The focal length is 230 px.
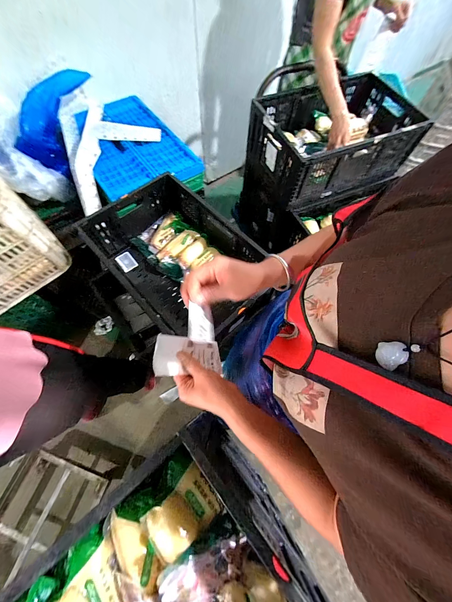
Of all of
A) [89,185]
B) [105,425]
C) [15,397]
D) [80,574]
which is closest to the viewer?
[80,574]

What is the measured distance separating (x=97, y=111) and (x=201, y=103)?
2.384 ft

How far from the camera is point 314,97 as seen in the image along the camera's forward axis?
102.3cm

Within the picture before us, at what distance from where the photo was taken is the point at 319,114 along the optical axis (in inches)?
40.21

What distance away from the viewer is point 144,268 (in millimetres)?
939

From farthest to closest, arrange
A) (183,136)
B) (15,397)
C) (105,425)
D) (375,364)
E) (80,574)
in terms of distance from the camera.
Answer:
(183,136) → (105,425) → (15,397) → (80,574) → (375,364)

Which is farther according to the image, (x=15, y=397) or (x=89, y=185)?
(x=89, y=185)

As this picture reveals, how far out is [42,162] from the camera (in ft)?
2.917

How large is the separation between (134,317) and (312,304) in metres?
0.951

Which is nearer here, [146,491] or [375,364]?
[375,364]

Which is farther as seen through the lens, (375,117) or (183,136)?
(183,136)

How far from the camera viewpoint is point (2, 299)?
31.36 inches

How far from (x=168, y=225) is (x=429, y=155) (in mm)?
1437

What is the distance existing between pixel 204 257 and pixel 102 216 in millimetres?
396

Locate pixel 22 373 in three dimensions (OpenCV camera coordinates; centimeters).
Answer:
(-46.3, 16.6, 52.7)

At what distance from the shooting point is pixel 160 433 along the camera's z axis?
1199 mm

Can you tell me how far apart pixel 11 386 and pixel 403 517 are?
68.4 centimetres

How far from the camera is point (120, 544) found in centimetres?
40.8

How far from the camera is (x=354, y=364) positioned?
0.658 feet

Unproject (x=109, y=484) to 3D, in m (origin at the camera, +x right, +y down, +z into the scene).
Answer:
(-0.540, 0.848, 1.072)

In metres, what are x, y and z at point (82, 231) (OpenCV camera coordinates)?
(-0.490, -0.240, 0.793)

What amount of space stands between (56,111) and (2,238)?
72.7 centimetres

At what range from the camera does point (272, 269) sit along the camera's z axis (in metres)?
0.352
